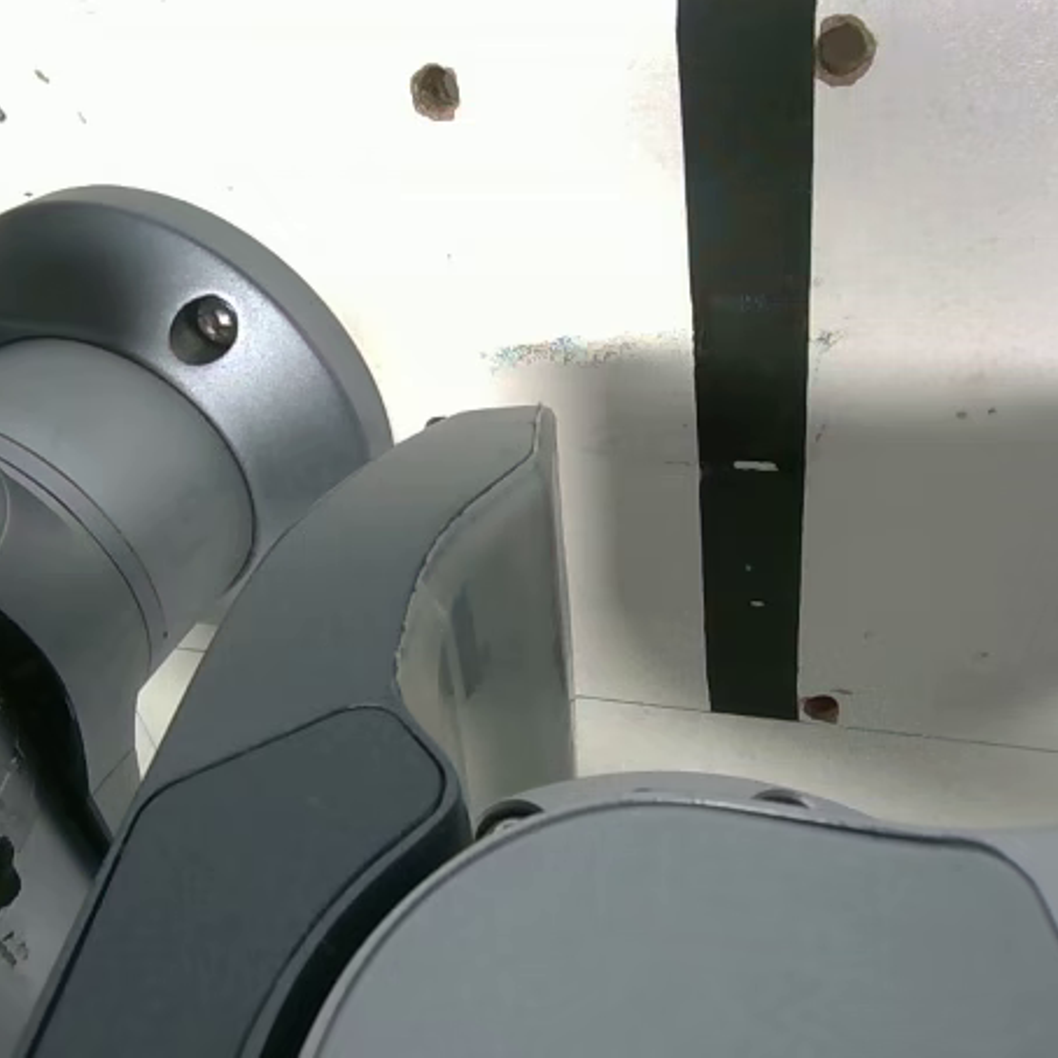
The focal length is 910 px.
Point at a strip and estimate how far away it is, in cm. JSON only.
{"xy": [744, 33], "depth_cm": 13.3}
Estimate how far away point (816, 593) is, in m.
0.19
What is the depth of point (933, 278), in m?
0.15
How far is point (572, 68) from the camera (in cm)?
14.3
